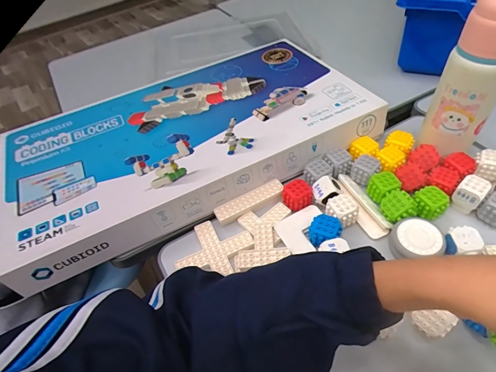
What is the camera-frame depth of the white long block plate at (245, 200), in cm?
42.7
